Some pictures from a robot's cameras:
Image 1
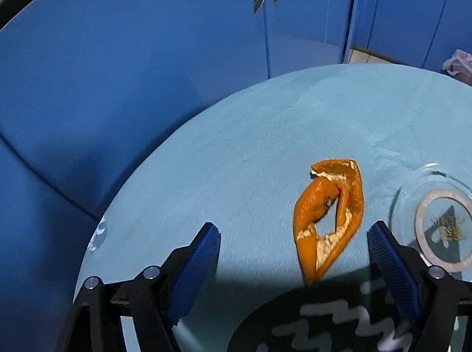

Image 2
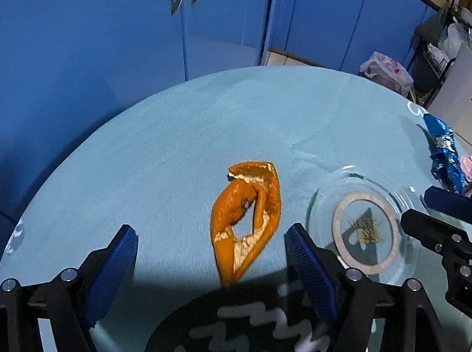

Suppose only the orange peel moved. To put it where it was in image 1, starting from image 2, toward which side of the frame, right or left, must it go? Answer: right
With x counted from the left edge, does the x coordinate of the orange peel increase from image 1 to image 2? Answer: no
